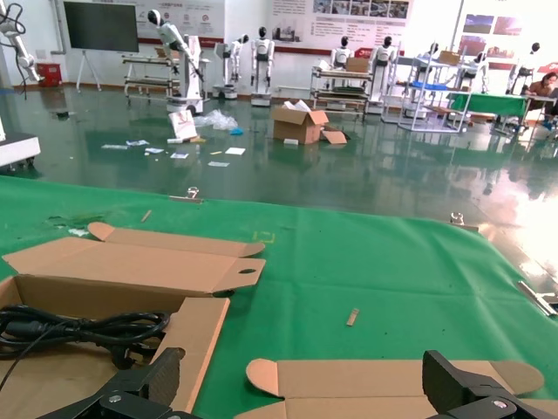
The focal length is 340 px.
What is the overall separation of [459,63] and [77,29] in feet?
18.581

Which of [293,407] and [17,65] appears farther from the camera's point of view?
[17,65]

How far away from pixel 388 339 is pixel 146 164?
10.103ft

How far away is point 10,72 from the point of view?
493.5cm

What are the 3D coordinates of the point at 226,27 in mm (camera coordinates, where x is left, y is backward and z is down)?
(851, -5283, -2867)

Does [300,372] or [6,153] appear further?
[6,153]

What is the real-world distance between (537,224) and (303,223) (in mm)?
2558

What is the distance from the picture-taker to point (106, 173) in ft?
9.424

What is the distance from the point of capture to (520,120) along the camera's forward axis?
4.927 meters

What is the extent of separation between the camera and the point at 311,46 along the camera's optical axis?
209.14 inches

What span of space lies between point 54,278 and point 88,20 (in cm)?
632.2

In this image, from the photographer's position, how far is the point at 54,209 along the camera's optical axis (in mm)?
661

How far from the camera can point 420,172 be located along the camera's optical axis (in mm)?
3335

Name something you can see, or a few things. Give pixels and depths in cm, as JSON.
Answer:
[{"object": "holed box", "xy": [131, 262], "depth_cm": 47.2}]

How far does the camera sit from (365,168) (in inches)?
134.17

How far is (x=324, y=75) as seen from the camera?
4940mm

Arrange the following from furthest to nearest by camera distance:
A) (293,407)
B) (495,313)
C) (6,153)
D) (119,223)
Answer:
1. (6,153)
2. (119,223)
3. (495,313)
4. (293,407)

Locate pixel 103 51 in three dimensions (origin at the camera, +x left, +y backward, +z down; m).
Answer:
(2.866, -5.457, -2.592)
